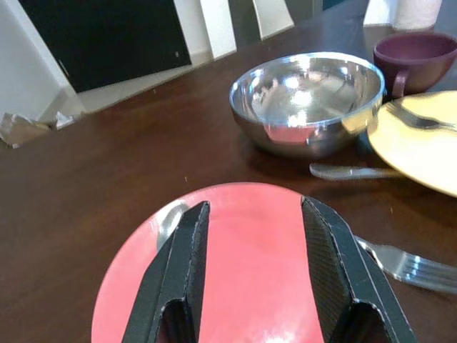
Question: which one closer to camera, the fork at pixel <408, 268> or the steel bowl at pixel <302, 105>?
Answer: Looks like the fork.

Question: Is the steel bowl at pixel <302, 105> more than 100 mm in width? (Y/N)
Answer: Y.

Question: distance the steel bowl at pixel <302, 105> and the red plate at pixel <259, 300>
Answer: Around 23.0 cm.

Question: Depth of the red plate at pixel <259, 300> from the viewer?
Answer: The depth is 22.1 cm.

